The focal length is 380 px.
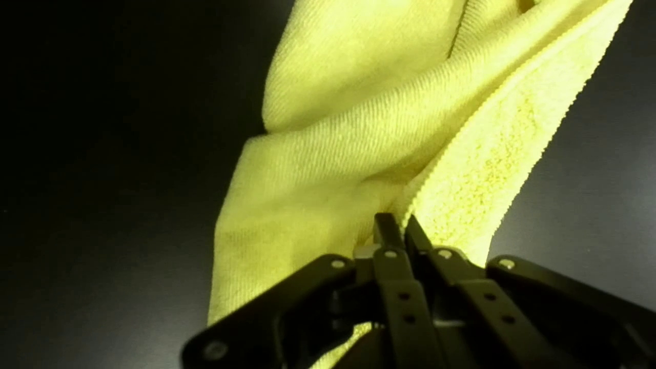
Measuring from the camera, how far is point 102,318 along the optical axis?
19.9 centimetres

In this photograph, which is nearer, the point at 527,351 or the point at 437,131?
the point at 527,351

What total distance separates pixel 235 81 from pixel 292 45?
37 mm

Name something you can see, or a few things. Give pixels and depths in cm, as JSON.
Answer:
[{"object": "towel", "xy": [353, 138], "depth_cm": 16.1}]

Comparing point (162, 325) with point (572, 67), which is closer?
point (572, 67)

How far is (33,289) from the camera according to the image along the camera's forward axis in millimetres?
193

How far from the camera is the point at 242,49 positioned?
7.42 inches

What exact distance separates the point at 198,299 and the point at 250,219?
66mm

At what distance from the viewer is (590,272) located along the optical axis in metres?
0.227

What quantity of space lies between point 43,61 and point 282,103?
0.382 ft

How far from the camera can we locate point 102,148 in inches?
7.38

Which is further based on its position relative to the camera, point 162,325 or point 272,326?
point 162,325

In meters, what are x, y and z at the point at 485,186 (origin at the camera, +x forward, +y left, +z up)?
(0.190, -0.080, 0.000)

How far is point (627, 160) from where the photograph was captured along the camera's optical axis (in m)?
0.220

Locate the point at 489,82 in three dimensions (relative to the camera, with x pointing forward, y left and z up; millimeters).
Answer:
(169, -73, 47)

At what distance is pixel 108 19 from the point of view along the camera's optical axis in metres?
0.180

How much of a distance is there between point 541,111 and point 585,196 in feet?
0.230

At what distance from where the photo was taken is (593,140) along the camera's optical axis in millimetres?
216
